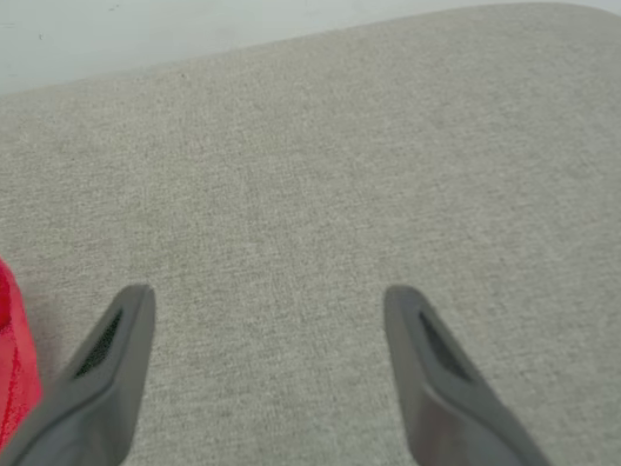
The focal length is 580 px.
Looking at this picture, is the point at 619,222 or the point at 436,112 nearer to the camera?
the point at 619,222

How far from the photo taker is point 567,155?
253 mm

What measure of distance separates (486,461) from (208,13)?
0.505 meters

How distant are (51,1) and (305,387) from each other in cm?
44.4

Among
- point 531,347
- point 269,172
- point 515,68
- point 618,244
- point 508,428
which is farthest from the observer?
point 515,68

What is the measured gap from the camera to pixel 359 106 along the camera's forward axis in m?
0.289

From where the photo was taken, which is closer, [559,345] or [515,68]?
[559,345]

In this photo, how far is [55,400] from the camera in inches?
2.94

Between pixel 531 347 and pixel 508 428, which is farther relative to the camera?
pixel 531 347

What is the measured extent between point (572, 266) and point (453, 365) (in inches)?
5.49

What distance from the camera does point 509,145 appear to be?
0.259 m

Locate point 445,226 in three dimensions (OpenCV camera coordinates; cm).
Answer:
(5.0, -0.2, 22.3)

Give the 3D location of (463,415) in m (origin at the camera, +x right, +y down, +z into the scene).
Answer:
(0.020, 0.024, 0.077)

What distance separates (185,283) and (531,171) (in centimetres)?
14.8

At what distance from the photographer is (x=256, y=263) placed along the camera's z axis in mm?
212

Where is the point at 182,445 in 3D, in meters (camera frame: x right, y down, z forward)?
(-0.038, 0.062, 0.163)

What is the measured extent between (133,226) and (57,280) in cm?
3.8

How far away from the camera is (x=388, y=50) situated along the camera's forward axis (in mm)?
339

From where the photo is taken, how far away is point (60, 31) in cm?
49.2

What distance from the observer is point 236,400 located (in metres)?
0.173

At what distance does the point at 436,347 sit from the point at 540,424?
0.314 ft

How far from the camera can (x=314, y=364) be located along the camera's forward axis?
18.1 cm

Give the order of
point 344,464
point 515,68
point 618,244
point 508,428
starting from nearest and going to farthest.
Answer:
point 508,428 → point 344,464 → point 618,244 → point 515,68
